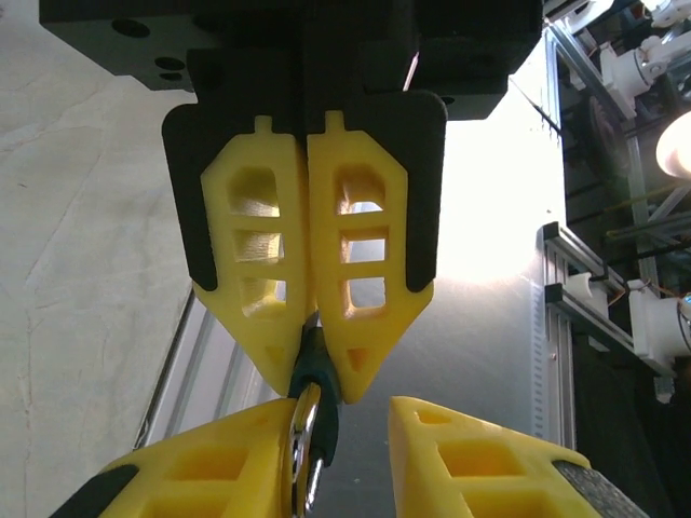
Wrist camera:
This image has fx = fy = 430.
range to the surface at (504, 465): 7cm
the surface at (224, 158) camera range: 8cm
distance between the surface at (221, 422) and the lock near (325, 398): 2cm
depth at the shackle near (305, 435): 8cm
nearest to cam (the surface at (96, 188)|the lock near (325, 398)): the lock near (325, 398)
